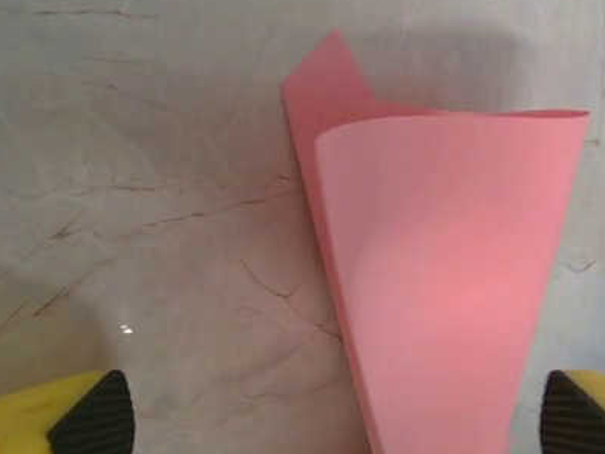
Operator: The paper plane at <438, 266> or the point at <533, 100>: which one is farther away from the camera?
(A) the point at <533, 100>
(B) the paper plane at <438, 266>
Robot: (A)
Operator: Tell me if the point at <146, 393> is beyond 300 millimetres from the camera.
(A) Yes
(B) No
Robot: (B)
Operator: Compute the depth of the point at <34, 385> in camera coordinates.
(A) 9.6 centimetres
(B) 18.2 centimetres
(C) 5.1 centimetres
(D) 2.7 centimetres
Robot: (A)
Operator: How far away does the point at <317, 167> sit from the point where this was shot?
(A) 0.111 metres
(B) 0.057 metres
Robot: (A)
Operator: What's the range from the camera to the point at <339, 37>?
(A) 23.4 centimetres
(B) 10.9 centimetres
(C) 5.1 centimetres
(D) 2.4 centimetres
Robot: (B)
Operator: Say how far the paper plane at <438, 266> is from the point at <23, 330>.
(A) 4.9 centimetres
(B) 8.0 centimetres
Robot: (B)
